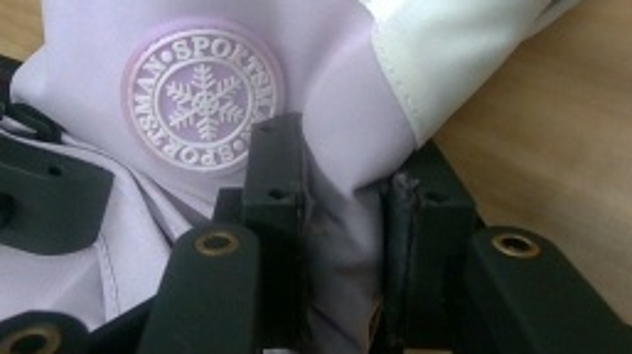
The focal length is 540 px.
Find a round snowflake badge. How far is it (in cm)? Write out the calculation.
Position in the image: (200, 92)
Edges: (159, 153), (239, 37)
Size in the image = sqrt((239 - 159)^2 + (153 - 37)^2) = 141 px
Physical size ≈ 2.5 cm
Distance = focal length * physical size / size in the image = 540 * 2.5 / 141 = 9.6 cm
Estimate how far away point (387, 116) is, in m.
0.083
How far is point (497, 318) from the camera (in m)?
0.062
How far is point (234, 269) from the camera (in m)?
0.065
